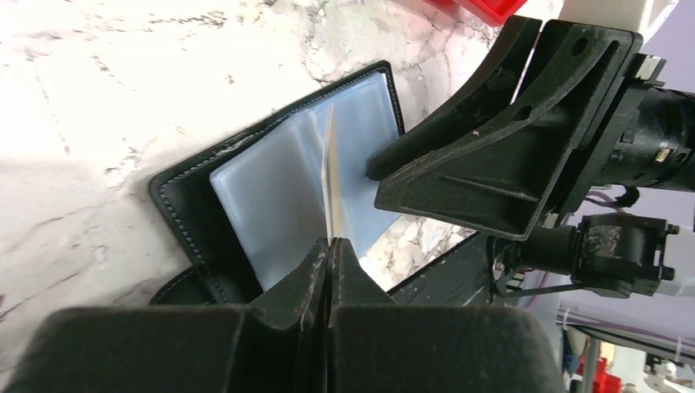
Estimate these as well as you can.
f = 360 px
Q1. Is the point at (203, 295) more distant from the camera than 29 centimeters? Return a boolean.
A1. False

Q2. Is the point at (581, 53) more distant from the camera than 29 centimeters? Return a boolean.
A2. False

Q3. Is the point at (204, 50) more distant from the camera than 8.7 centimeters? Return a boolean.
A3. True

Q4. Is the point at (173, 256) more distant from the camera than 9 centimeters? Return a boolean.
A4. True

Q5. Is the point at (281, 307) more distant from the camera than 4 centimeters? Return a boolean.
A5. True

